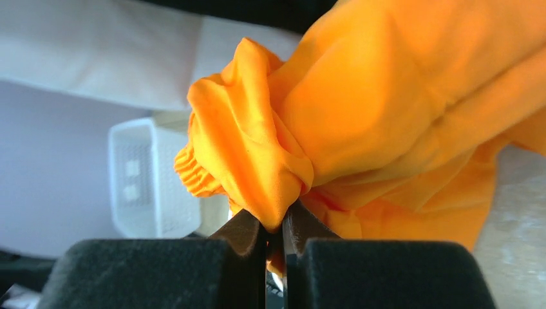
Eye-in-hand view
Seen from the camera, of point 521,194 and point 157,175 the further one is point 157,175.
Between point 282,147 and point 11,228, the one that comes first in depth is point 282,147.
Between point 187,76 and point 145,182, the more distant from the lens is point 145,182.
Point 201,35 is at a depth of 22.9 cm.
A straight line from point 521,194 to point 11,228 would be 91.5 cm long.
